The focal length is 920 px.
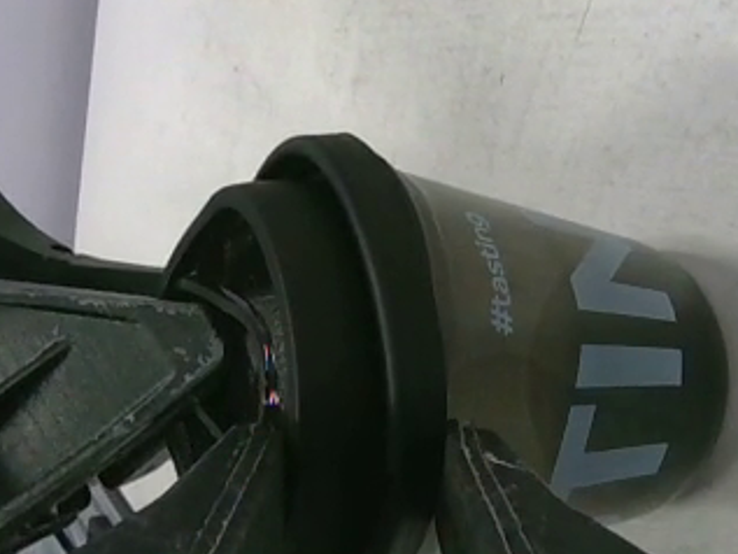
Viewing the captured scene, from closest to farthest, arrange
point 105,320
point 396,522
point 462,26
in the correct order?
point 396,522, point 105,320, point 462,26

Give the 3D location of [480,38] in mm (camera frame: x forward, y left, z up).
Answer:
(281, -34, 73)

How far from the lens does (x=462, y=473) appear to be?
0.124 metres

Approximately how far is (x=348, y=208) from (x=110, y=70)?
554 millimetres

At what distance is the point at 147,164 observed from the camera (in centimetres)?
56.3

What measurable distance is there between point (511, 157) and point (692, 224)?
0.227 ft

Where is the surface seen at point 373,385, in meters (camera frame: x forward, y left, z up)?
(0.137, -0.001, -0.016)

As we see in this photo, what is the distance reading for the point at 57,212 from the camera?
751mm

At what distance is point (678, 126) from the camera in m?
0.214

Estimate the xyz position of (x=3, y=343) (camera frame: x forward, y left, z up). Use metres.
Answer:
(0.188, 0.075, -0.014)

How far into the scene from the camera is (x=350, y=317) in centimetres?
13.9

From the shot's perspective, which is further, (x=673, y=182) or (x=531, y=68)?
(x=531, y=68)

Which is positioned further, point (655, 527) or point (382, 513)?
point (655, 527)

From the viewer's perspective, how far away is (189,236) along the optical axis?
174 millimetres

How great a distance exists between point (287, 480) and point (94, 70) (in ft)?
2.013

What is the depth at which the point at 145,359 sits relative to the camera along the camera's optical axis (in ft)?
0.589

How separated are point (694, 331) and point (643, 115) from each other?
0.199 feet

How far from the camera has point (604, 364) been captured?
16.6 cm

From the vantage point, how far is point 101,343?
7.17 inches

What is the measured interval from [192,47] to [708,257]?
36.8cm

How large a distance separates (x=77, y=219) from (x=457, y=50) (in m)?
0.489

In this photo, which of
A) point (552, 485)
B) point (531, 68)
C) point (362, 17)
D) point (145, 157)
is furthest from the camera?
point (145, 157)

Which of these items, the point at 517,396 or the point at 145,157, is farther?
the point at 145,157
